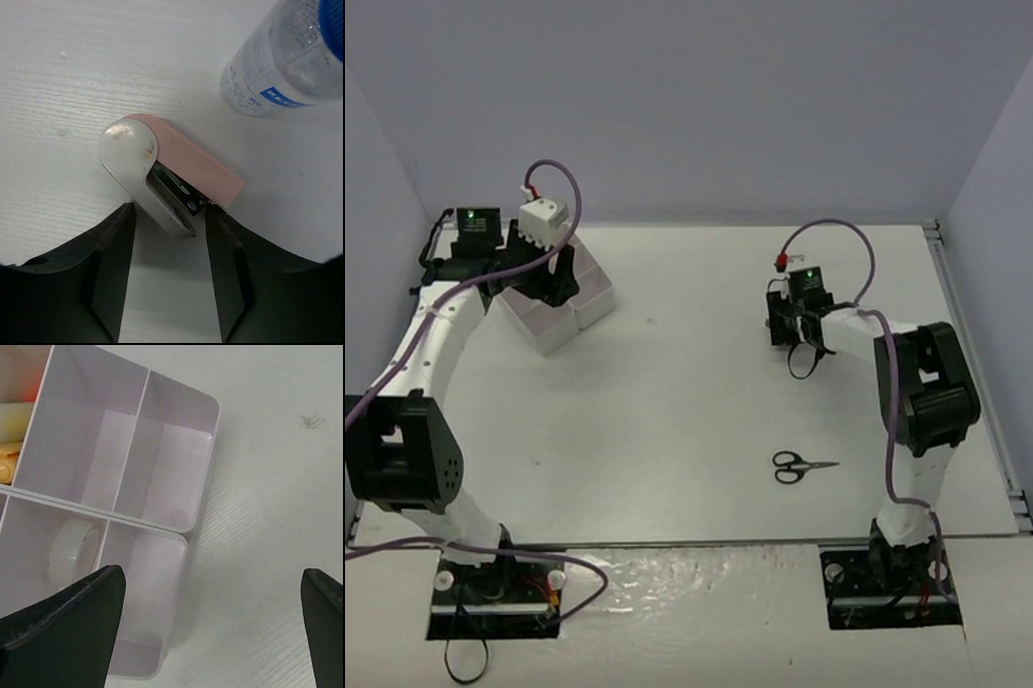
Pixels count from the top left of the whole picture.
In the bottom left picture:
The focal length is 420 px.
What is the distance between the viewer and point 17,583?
258 millimetres

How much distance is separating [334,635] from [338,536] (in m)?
0.245

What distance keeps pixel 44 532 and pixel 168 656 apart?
13.9 centimetres

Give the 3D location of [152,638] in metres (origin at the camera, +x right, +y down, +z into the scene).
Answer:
(-0.014, 0.097, 0.330)

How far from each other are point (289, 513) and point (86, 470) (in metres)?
0.165

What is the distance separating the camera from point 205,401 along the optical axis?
0.932 feet

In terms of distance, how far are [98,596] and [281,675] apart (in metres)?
0.245

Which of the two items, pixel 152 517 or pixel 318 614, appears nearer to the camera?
pixel 318 614

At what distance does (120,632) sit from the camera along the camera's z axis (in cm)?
33.3

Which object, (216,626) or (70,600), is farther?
(216,626)

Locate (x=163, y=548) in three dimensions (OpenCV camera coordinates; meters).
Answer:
(-0.006, 0.026, 0.336)

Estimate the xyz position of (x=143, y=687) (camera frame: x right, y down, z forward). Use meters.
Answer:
(-0.022, 0.136, 0.329)

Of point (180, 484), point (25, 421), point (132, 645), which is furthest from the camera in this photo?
point (180, 484)

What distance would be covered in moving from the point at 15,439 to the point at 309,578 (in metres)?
0.195

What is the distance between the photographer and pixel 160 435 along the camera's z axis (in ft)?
1.104

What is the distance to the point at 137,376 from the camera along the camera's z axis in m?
0.275

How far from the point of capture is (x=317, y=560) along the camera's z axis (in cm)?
32.6

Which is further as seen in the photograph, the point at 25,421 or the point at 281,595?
the point at 281,595

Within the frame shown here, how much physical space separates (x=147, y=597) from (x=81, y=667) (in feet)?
0.733

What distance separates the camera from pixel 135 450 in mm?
268

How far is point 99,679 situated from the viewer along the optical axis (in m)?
0.127

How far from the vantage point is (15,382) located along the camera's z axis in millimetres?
286

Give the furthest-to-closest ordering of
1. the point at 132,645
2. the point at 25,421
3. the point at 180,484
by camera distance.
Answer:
the point at 180,484 > the point at 132,645 > the point at 25,421
